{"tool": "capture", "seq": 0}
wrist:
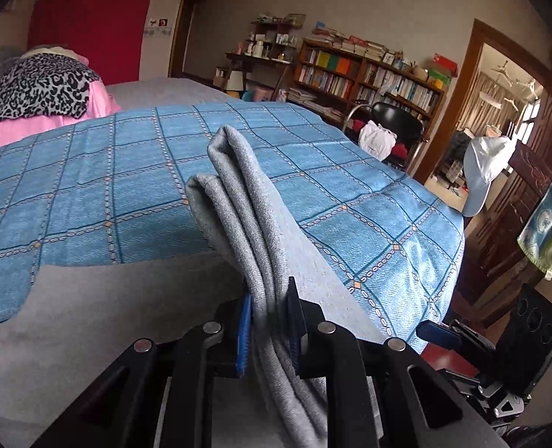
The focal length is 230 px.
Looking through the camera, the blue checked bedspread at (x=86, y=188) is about 30 cm away.
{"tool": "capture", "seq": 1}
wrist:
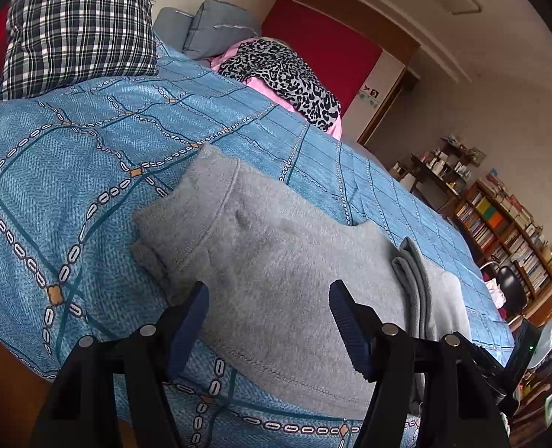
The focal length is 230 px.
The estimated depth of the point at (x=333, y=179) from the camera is 50 cm.
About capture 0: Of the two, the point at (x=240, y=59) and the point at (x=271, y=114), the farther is the point at (x=240, y=59).
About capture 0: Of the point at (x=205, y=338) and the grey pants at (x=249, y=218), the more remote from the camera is the grey pants at (x=249, y=218).
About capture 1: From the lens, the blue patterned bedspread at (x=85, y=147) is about 14 cm away.
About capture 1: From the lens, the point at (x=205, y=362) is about 11 cm away.
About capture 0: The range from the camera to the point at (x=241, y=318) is 8 cm.
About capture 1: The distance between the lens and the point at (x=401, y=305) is 24 cm.
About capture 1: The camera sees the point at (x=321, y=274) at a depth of 19 cm.
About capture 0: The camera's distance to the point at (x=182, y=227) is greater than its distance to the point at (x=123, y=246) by 6 cm.
